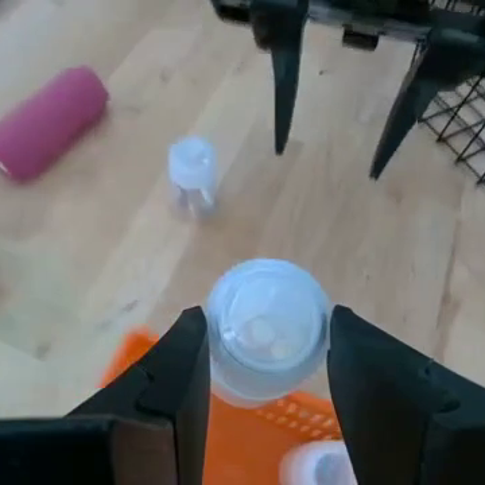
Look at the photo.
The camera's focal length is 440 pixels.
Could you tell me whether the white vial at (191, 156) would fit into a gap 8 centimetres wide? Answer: yes
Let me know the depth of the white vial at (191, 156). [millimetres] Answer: The white vial at (191, 156) sits about 292 millimetres away.
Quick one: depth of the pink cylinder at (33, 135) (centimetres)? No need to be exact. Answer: It's 33 centimetres away.
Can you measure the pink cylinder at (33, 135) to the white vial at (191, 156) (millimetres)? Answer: Estimated: 130 millimetres.
